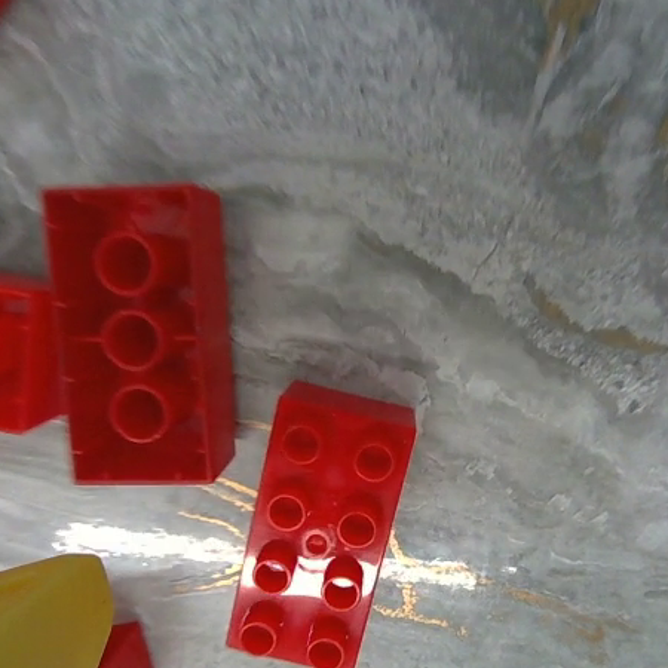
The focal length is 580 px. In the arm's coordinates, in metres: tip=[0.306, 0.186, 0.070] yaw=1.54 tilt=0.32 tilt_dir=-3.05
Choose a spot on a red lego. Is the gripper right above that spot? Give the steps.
Red lego: at (342, 446)
Going straight down, the gripper lands at: (400, 494)
Offset right in the picture ≈ -0.012 m
Offset up in the picture ≈ 0.012 m
Picture right, in the arm's axes = (cos(yaw), sin(yaw)) = (cos(1.54), sin(1.54)) = (0.031, 1.000)
Picture up, in the arm's axes = (-sin(yaw), cos(yaw)) = (-1.000, 0.031)
Move = offset right * picture right + offset up * picture up = -0.012 * (0.031, 1.000) + 0.012 * (-1.000, 0.031) = (-0.012, -0.012) m
New position = tip + move = (0.306, 0.186) + (-0.012, -0.012) = (0.294, 0.174) m
Distance to move = sqrt((-0.012)^2 + (-0.012)^2) = 0.017 m
Lined up (within 0.02 m)? 0.017 < 0.02, so yes
